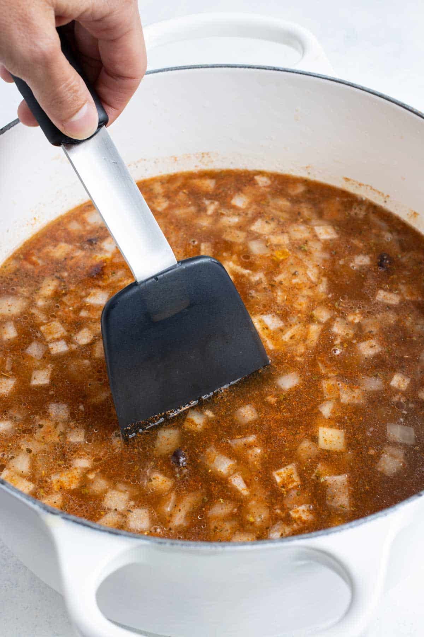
distance camera the black handle grip
Answer in cm.
Answer: The depth is 47.1 centimetres.
Is the spatula more than 3.8 centimetres wide, edge to edge?
Answer: Yes
Taking depth into account, what's the distance between the black handle grip at (41, 114) and the spatula at (164, 297)? Answer in cm.
Answer: Around 10.9 centimetres.
